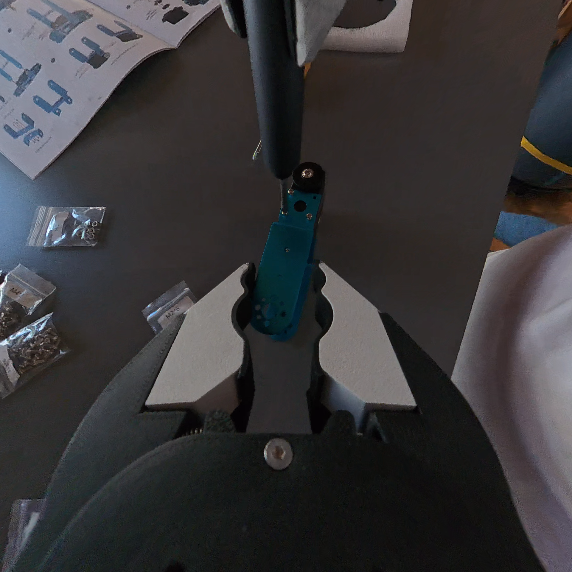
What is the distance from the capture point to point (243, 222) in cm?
20.5

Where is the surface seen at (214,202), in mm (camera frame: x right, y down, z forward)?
(-64, -74, 213)

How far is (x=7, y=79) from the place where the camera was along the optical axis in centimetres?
27.0

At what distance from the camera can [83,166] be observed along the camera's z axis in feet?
0.772

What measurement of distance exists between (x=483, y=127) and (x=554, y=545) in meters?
0.299

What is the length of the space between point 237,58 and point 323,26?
273 millimetres

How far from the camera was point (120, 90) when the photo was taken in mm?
257

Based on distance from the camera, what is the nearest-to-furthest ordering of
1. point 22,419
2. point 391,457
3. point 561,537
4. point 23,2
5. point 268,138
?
point 391,457
point 268,138
point 561,537
point 22,419
point 23,2

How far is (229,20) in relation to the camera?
0.067 meters

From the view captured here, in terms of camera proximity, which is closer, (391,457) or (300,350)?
(391,457)

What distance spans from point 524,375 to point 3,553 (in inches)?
14.31

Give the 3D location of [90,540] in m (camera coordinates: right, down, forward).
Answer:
(-0.032, 0.042, 0.040)

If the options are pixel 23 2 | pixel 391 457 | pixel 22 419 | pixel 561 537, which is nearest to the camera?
pixel 391 457

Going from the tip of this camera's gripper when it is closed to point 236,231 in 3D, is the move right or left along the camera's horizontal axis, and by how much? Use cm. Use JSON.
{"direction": "left", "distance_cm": 4.1}

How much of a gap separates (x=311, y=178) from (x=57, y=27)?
37.7 centimetres

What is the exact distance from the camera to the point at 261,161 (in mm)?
219

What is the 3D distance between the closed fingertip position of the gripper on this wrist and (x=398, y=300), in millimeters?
90

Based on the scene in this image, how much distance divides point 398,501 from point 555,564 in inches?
8.50

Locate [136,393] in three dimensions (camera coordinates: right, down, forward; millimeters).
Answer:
(-41, 30, 66)

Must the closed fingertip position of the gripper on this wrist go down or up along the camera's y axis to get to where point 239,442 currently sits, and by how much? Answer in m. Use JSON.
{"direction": "down", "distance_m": 0.048}

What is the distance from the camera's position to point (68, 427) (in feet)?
0.572

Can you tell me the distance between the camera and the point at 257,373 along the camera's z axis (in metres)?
0.173

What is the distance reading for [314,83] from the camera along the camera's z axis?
0.236 meters

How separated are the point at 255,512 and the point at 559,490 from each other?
20.7cm

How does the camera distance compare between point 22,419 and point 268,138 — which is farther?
point 22,419

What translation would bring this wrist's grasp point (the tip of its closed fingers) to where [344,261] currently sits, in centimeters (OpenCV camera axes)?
(4.6, -0.5, 3.5)

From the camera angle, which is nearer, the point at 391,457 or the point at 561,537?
the point at 391,457
